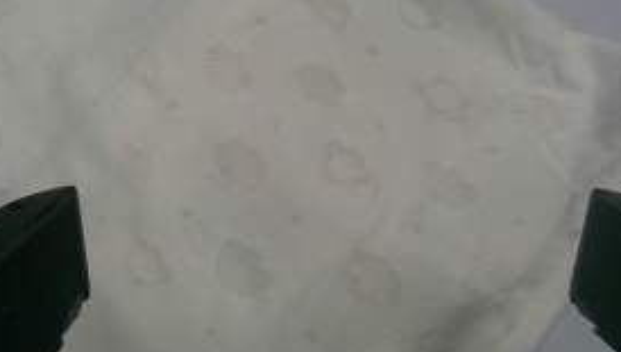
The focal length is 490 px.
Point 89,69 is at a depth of 19.1 cm.
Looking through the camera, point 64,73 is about 19.1 cm away.
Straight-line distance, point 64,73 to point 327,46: 10.5 cm.
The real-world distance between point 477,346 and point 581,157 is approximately 7.2 cm.
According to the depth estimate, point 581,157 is 16.8 cm from the camera.
